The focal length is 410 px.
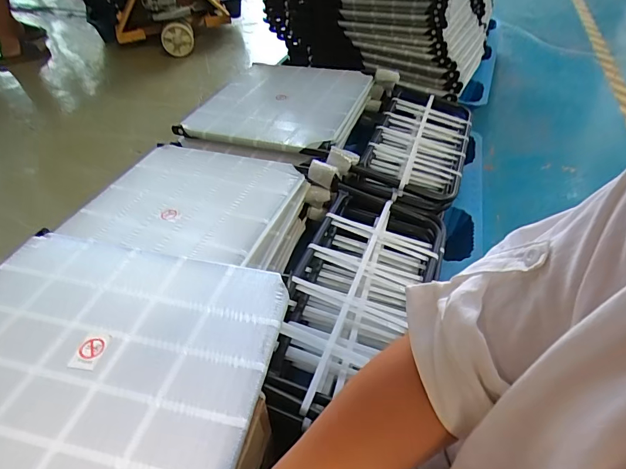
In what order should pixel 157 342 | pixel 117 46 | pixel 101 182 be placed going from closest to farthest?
1. pixel 157 342
2. pixel 101 182
3. pixel 117 46

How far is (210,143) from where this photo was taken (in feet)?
3.852

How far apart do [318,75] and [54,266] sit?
1.004 meters

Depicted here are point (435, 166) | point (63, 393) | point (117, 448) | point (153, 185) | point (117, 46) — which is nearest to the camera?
point (117, 448)

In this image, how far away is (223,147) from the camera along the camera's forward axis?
1.166 metres

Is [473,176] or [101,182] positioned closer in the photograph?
[473,176]

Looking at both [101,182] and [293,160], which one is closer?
[293,160]

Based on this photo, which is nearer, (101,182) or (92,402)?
(92,402)

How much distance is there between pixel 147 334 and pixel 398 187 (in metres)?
0.678

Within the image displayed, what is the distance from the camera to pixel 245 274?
2.446 ft

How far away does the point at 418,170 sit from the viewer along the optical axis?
1.147 metres

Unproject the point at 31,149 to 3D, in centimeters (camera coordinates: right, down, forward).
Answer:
(-116.3, -35.3, 167.4)

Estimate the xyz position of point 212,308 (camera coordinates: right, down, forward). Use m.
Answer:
(-0.168, 0.123, 0.675)

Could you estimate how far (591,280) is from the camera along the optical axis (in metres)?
0.230

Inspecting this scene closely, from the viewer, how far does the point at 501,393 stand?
27.8 centimetres

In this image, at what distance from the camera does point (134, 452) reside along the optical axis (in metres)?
0.502

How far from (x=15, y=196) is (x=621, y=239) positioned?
180.8 cm

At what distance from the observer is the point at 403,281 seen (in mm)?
870

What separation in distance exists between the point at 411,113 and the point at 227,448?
1.126 metres

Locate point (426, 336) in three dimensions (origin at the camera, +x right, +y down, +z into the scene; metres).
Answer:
(0.091, 0.081, 0.324)

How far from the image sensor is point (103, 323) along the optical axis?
64.4 centimetres

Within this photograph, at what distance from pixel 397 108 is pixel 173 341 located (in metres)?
1.030

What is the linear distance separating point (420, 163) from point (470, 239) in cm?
27.2
